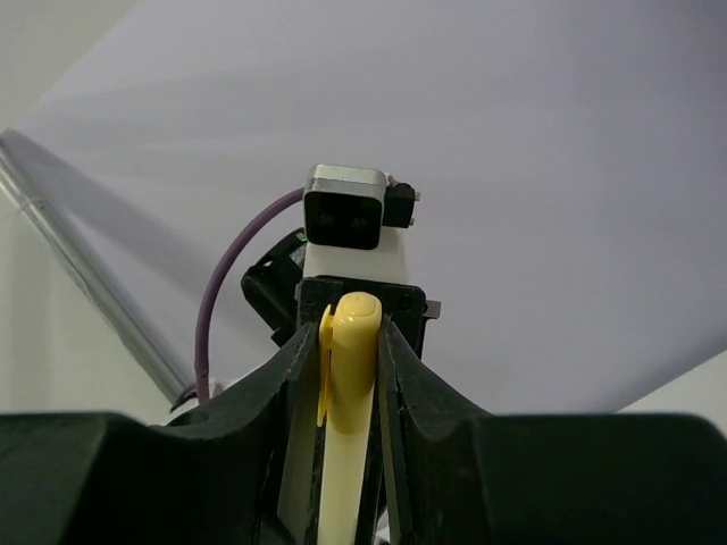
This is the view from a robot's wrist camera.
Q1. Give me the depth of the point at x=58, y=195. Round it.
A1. 71 cm.

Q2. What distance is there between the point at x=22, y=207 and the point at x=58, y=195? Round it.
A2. 5 cm.

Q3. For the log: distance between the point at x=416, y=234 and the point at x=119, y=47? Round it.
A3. 52 cm.

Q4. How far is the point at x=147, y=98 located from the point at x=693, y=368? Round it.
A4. 87 cm.

